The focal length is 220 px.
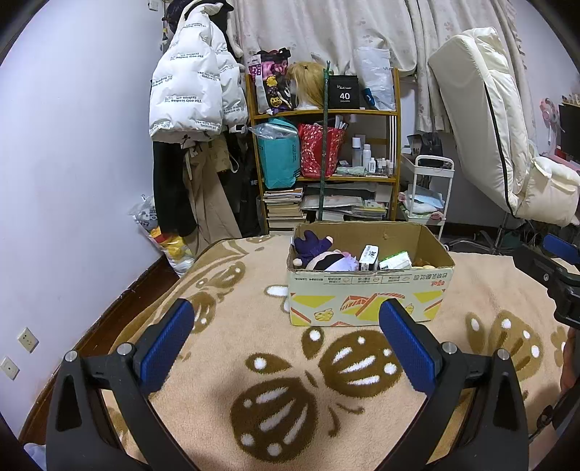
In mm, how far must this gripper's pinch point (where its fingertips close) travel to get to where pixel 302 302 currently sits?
179

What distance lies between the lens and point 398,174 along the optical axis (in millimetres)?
920

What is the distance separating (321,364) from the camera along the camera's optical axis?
26.8 centimetres

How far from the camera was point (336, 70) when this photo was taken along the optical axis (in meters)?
0.848

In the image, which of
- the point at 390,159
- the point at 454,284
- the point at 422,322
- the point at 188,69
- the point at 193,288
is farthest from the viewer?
the point at 390,159

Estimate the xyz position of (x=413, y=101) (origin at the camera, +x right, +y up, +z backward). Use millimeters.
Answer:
(712, 754, -937)

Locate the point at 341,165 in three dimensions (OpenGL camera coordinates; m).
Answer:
(0.282, 0.366, -1.091)

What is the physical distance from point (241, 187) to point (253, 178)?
0.082m

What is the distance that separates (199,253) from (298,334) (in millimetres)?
955

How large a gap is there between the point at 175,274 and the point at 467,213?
76.63 inches

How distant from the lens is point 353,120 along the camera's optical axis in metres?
1.105

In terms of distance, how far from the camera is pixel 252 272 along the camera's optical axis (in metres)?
0.459

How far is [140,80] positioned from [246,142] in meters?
0.760

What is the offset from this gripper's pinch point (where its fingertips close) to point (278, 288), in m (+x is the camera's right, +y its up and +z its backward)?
(-0.014, -0.061, -0.277)

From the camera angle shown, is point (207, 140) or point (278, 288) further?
point (207, 140)

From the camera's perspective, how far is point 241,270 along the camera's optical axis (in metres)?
0.471

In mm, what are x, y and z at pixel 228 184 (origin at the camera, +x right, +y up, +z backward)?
(-310, 276, -1142)

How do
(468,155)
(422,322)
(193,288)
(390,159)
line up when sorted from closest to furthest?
(422,322) → (193,288) → (468,155) → (390,159)

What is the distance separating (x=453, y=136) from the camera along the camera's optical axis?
2.925 ft

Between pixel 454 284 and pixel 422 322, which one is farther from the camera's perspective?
pixel 454 284

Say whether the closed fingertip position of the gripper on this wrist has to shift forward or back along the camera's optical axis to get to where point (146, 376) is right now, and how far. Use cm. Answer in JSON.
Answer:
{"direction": "back", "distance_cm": 7.7}

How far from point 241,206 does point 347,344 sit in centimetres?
104.0

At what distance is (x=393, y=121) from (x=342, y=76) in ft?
1.134

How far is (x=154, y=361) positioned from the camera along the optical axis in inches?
2.42

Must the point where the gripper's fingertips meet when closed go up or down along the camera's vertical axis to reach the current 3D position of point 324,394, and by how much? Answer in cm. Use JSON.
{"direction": "down", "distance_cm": 16.5}

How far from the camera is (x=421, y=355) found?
6.2 cm
